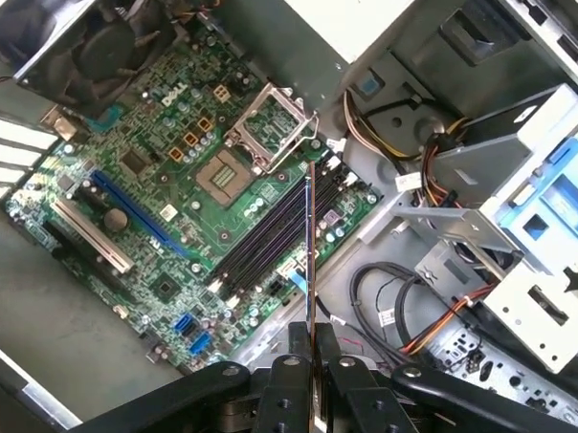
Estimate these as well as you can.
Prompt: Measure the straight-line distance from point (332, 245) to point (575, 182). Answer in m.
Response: I get 0.193 m.

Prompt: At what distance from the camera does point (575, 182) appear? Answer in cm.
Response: Estimated at 20.1 cm.

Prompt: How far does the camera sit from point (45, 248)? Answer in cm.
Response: I'd say 34.1 cm.

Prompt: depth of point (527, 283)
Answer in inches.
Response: 8.3 in or so.

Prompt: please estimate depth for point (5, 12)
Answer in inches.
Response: Somewhere near 7.3 in.

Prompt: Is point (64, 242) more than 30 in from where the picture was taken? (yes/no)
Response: no

